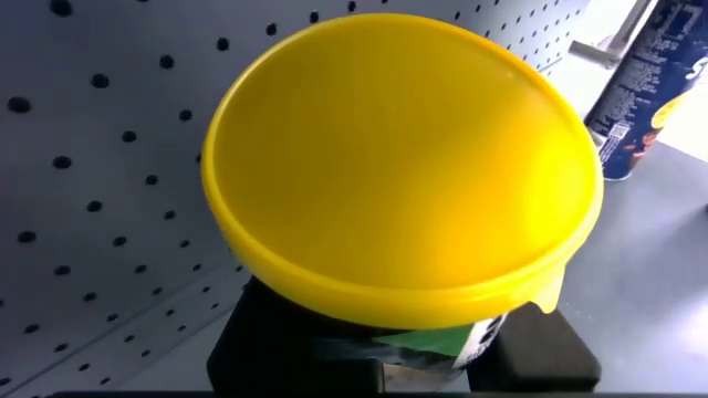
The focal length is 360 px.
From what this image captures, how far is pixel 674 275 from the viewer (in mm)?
301

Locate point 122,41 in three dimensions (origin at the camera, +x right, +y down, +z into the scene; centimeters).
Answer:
(-10.5, -7.6, 16.1)

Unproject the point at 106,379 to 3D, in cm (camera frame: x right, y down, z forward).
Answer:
(-16.6, 11.3, 24.1)

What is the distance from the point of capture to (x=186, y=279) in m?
0.25

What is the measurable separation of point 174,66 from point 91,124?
0.05 metres

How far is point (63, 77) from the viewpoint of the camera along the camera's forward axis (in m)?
0.15

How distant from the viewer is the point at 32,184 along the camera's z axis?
0.17 m

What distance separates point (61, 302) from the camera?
0.20m

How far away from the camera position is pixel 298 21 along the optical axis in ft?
0.68

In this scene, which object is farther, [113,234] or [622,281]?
[622,281]

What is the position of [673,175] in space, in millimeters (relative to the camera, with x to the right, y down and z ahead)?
(343, -38, 387)

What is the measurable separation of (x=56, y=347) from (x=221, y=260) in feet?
0.34

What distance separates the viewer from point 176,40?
0.572 ft

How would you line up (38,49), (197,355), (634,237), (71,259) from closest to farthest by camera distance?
1. (38,49)
2. (71,259)
3. (197,355)
4. (634,237)

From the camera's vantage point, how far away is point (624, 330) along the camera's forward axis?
0.27 m

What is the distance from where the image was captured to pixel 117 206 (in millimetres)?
195

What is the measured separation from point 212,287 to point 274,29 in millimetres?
184

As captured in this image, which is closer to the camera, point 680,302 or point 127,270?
point 127,270

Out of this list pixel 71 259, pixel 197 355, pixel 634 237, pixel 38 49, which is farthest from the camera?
pixel 634 237

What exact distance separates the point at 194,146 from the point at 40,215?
0.08m

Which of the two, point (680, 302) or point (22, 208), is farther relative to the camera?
point (680, 302)

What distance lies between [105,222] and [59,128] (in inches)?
2.16
